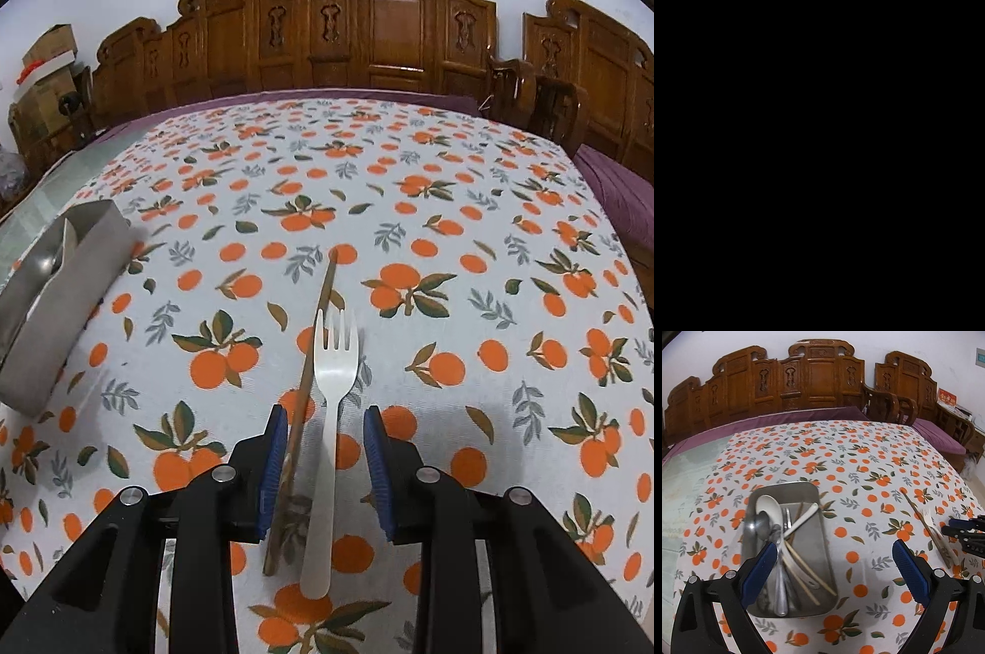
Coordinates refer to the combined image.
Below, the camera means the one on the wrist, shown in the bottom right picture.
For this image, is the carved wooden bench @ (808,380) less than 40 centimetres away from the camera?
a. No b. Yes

a

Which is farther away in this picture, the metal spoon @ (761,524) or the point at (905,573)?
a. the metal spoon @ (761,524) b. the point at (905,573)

a

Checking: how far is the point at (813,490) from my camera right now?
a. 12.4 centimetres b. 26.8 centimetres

b

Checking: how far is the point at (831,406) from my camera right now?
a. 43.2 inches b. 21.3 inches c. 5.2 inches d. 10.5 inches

a

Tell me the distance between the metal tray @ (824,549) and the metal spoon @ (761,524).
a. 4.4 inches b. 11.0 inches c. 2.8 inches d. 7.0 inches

a

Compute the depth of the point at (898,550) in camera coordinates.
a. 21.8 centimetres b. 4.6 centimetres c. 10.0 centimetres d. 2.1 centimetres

c

